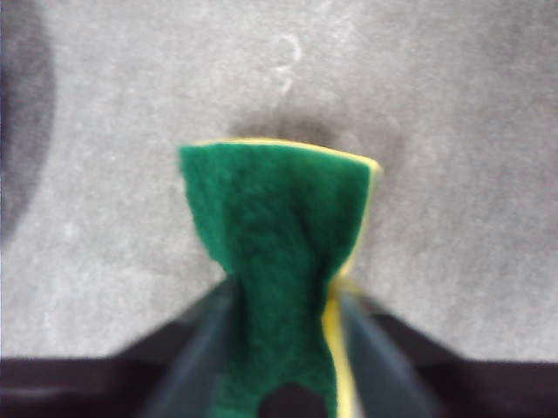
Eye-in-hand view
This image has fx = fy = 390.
Shift the hand to face the sponge: how much over and up or down?
[a] 0.2 cm left; 2.9 cm up [b] 0.2 cm left; 2.9 cm down
Answer: [a] 0.2 cm left; 2.9 cm up
